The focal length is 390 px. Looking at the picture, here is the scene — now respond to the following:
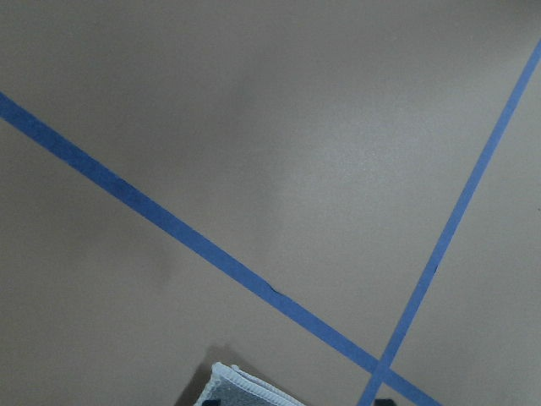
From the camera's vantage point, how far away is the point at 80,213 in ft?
0.675

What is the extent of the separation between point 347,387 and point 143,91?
8.82 inches

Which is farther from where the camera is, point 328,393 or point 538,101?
point 538,101

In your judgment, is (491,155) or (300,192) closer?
(300,192)

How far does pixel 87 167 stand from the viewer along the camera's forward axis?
0.208 metres

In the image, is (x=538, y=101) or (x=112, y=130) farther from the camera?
(x=538, y=101)

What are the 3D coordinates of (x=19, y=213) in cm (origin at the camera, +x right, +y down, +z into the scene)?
(-12.5, 0.4, 19.6)

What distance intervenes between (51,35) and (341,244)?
0.677 ft

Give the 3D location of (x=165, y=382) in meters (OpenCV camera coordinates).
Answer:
(-0.058, 0.099, 0.217)

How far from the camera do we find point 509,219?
1.049 feet

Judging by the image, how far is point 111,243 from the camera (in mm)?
210

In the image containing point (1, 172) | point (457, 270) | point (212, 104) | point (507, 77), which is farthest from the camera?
point (507, 77)

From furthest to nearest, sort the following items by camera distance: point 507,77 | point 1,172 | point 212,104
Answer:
point 507,77, point 212,104, point 1,172

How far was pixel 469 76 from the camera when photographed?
0.311 m

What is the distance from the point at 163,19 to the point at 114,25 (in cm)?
2.8

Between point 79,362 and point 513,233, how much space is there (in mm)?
326

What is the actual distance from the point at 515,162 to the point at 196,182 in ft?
0.872

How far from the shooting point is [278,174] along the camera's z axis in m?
0.248

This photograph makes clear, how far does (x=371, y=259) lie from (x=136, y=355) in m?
0.159

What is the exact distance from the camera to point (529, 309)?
323 mm

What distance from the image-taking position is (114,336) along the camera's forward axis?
209 millimetres

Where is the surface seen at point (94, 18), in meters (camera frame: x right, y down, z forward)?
(-0.096, -0.101, 0.213)

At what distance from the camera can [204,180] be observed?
231 millimetres
